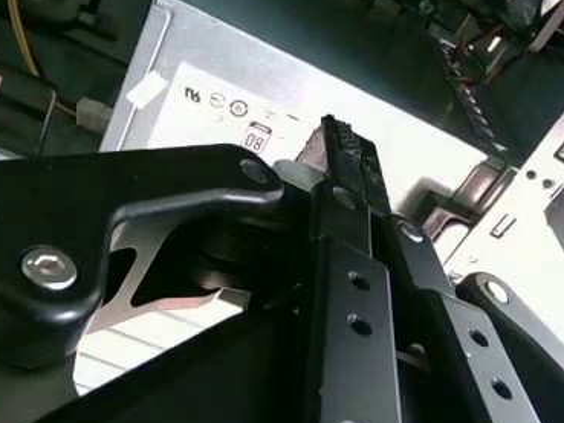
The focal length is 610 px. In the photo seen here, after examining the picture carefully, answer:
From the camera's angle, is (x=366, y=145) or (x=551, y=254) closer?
(x=366, y=145)

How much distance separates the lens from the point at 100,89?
33.4cm

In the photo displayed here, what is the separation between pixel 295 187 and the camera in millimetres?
125

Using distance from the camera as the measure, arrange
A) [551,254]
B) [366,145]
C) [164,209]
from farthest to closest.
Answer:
[551,254]
[366,145]
[164,209]

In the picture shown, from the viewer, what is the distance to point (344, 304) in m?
0.088

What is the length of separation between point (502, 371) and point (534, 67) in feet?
0.629

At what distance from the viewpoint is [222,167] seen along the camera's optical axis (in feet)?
0.368

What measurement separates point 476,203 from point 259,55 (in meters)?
0.100

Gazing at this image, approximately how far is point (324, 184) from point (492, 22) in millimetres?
203

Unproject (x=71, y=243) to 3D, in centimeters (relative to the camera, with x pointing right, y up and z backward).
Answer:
(-2.8, -0.4, -8.1)

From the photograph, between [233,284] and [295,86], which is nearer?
[233,284]

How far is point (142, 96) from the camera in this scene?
218 millimetres

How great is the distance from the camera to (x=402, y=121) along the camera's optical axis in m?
0.217

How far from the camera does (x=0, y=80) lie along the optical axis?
22.4 cm

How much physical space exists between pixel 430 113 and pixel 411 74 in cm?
4.1

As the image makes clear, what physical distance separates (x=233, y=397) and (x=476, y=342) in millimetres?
42

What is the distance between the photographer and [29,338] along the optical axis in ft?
0.234

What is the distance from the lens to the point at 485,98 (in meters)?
0.273

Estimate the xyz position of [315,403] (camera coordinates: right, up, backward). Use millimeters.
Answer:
(4, -22, -68)

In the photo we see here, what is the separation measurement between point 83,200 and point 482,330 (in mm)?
65

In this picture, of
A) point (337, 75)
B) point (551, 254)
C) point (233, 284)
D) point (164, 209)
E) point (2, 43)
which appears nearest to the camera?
point (164, 209)

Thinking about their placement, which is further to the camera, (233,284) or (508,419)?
(233,284)

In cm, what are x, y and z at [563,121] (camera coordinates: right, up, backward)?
(9.4, 3.0, -19.9)
